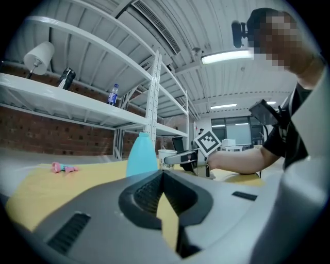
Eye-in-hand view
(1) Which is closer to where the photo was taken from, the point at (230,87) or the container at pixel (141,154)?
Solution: the container at pixel (141,154)
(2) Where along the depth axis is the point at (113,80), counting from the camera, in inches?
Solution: 24.3 inches
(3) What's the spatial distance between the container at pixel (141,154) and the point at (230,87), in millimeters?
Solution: 3616 millimeters
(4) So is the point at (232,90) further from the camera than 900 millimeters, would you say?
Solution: yes
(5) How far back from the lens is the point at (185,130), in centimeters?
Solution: 229.7 centimeters
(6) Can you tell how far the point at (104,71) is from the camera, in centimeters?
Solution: 48.6 centimeters
